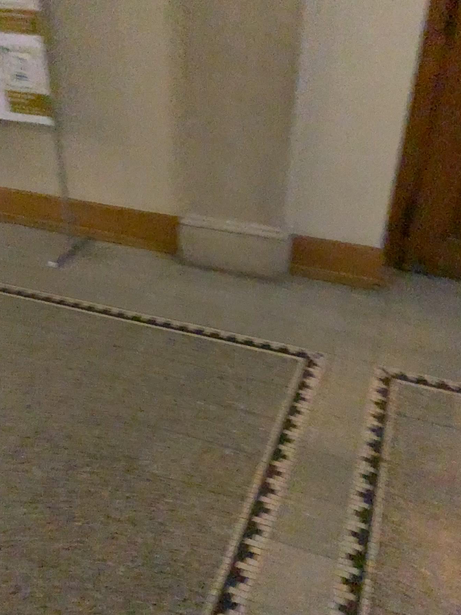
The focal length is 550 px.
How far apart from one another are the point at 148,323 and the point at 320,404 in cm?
93

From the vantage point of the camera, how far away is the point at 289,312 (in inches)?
108

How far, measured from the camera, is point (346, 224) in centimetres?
292

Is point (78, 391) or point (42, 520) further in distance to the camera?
point (78, 391)

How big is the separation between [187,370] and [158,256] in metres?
1.16

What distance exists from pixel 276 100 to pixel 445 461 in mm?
1752

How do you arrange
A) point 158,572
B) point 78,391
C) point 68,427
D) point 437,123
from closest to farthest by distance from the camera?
point 158,572
point 68,427
point 78,391
point 437,123

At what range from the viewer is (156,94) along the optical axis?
292 centimetres

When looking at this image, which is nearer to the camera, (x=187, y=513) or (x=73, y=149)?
(x=187, y=513)

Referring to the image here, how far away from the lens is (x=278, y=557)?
1.57 meters

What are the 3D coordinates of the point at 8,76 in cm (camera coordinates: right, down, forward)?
(-116, -121, 287)

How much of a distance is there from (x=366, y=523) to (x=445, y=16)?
7.21ft

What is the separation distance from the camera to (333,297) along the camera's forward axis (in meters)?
2.91

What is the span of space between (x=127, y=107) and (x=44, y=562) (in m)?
2.35

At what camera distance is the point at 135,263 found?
3.19 m

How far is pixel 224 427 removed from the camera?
6.64 ft

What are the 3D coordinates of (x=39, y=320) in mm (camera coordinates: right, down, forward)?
(-913, 64, 2619)

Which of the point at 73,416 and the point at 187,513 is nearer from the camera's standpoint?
the point at 187,513

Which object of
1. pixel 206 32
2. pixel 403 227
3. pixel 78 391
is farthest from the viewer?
pixel 403 227

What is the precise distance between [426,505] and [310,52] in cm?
198

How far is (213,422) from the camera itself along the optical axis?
2048mm

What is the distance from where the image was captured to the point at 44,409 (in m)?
2.08

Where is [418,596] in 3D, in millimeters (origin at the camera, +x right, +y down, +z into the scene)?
(507, 777, 1485)
